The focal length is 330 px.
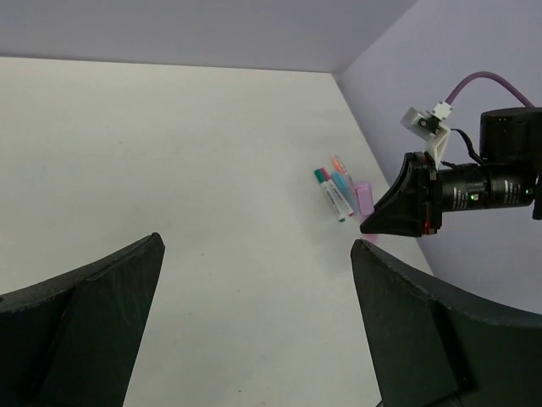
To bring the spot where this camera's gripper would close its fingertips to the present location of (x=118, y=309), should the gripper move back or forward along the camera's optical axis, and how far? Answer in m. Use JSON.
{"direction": "back", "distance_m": 0.043}

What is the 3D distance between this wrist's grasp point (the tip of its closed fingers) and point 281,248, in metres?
0.439

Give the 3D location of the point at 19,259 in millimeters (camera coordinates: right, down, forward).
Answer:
(-285, 62, 373)

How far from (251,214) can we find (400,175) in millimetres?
251

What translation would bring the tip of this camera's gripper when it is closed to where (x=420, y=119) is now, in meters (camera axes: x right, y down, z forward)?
(0.188, -0.121, 0.248)

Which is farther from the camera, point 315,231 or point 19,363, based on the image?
point 315,231

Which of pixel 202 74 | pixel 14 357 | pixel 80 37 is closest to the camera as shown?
pixel 14 357

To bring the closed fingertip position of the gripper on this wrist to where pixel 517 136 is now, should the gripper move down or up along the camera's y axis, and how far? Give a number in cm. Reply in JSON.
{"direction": "up", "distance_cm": 9.6}

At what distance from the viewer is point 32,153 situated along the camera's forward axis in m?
0.421

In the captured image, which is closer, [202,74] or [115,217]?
[115,217]

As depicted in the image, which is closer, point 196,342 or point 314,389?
point 196,342

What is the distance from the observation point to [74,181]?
0.438 metres

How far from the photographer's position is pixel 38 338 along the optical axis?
7.0 cm

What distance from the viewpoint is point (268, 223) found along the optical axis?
58.9 centimetres

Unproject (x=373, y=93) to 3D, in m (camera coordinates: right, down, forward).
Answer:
(0.275, -0.295, 0.871)

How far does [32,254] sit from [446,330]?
44.3cm

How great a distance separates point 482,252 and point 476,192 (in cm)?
45.0

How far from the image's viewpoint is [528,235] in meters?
0.689

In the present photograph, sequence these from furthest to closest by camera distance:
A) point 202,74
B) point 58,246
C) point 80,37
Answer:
point 202,74
point 80,37
point 58,246

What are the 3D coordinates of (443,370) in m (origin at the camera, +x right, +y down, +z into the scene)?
(0.038, 0.036, 0.072)

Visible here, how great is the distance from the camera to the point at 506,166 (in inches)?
15.49

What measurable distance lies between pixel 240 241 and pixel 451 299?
47.2cm

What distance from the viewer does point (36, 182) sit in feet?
1.351

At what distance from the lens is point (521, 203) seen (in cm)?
39.8

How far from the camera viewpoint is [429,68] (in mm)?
759

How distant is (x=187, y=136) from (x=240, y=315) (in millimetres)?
305

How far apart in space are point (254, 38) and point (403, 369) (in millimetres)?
667
